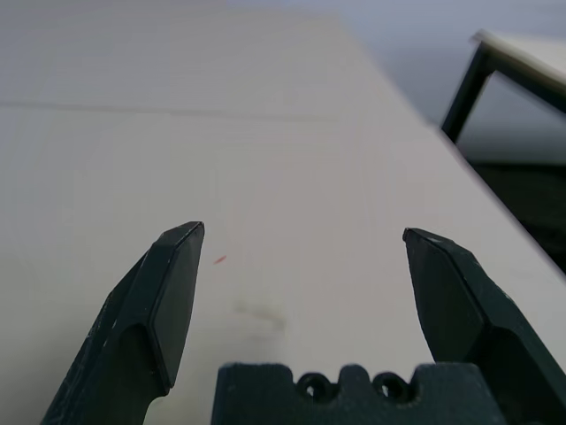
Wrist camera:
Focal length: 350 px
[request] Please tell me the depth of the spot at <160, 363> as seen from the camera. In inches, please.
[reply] I'd estimate 3.2 in.
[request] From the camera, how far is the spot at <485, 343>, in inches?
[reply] 3.0 in from the camera.
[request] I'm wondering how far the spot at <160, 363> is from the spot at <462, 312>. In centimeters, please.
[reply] approx 7.2 cm
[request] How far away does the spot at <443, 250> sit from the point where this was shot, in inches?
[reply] Estimated at 3.7 in.
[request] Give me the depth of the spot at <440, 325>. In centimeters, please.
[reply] Somewhere near 9.3 cm.
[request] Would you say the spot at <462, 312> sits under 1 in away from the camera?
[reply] Nope
